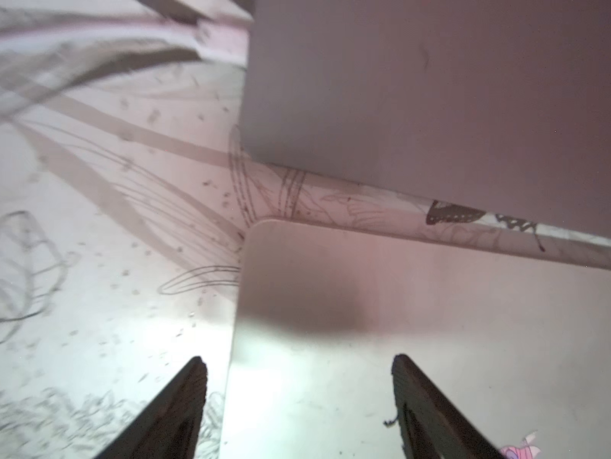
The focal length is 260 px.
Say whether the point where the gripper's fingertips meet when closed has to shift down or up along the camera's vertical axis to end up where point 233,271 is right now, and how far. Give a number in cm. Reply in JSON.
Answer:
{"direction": "up", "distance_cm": 3.2}

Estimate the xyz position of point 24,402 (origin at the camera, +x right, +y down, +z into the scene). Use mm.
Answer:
(-124, 71, 111)

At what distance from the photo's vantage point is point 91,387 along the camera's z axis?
0.375ft

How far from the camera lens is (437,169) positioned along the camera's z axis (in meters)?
0.10

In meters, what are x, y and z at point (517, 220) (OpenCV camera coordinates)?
(0.101, -0.004, 0.125)

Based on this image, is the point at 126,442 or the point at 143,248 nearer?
the point at 126,442

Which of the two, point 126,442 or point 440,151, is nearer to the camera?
point 126,442

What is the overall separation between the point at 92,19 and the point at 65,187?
56 mm

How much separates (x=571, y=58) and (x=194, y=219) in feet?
0.52

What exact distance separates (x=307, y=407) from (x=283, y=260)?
0.217ft

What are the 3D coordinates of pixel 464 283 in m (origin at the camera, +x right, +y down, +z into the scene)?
(0.069, 0.022, 0.115)

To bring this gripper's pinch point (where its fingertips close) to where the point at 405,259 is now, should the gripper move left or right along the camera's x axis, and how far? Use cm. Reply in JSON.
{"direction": "right", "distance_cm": 4.3}

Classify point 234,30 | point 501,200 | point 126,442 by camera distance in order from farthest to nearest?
point 501,200 > point 234,30 > point 126,442

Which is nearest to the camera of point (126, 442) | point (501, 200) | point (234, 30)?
point (126, 442)

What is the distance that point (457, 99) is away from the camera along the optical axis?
0.319 ft

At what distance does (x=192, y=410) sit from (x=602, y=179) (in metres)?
0.18

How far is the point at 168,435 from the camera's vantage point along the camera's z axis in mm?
69

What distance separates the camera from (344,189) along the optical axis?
0.11 meters

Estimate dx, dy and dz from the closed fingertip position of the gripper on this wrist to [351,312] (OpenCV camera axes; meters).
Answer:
(0.021, -0.017, 0.014)

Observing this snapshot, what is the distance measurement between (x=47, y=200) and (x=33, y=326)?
51mm

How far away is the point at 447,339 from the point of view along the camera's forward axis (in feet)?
0.39

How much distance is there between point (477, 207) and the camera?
10.8 centimetres

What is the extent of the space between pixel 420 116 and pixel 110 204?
0.12 m

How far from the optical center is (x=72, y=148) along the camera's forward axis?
0.09 m

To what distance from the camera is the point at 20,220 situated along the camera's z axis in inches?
3.78

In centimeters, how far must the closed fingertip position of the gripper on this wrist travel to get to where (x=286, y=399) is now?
3.0

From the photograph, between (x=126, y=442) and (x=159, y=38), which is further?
(x=159, y=38)
